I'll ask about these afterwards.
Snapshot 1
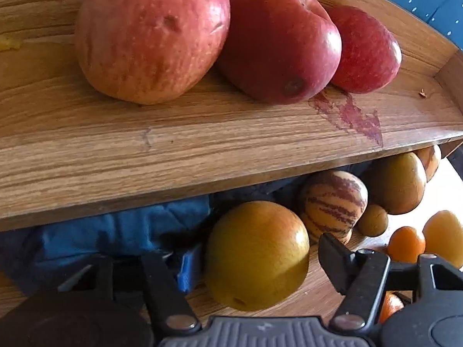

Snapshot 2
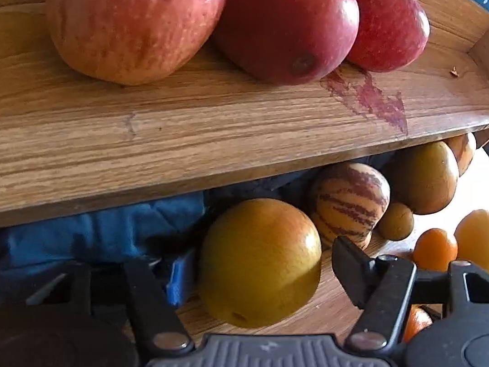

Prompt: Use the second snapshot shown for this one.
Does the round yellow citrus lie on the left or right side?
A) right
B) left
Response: A

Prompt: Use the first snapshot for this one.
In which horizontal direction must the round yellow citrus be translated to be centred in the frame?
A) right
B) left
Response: B

